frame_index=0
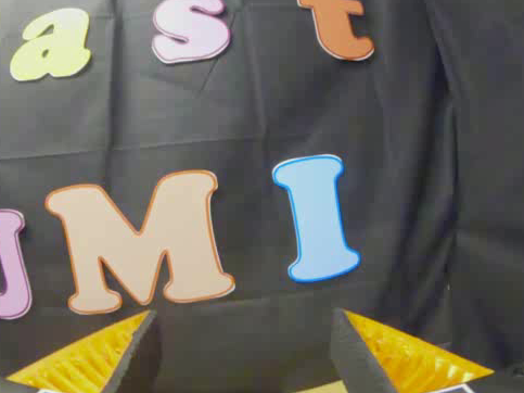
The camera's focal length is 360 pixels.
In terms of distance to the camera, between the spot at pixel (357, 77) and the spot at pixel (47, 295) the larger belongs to the spot at pixel (357, 77).
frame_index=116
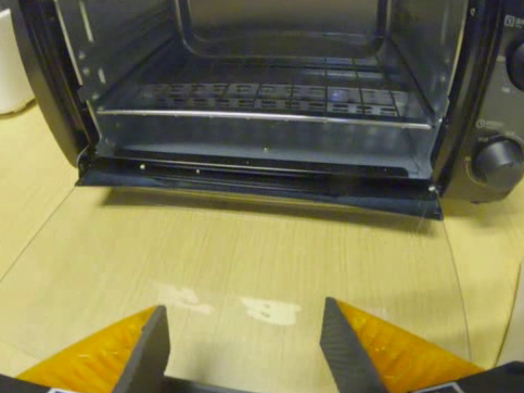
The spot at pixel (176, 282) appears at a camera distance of 210 mm.
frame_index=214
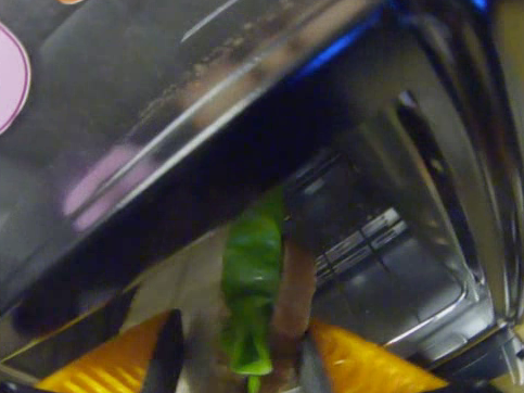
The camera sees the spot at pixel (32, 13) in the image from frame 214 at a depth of 375 mm.
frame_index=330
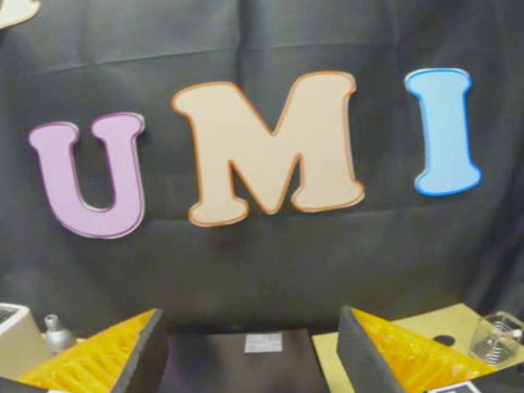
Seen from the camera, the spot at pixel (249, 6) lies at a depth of 653 mm.
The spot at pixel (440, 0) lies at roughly 662 mm from the camera.
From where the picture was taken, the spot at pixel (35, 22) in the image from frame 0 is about 696 mm away.
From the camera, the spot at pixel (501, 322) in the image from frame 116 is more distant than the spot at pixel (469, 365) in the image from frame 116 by 93 mm.
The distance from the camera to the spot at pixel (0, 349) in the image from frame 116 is 167 mm.
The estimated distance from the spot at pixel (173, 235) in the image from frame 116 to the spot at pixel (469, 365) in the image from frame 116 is 199 mm.
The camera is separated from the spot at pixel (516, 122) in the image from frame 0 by 705 mm.
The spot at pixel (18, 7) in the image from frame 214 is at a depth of 362 mm.
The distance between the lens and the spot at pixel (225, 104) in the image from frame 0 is 775 mm.
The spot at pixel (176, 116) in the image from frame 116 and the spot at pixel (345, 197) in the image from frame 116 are 129 mm apart.
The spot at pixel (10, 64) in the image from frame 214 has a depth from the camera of 416 mm.
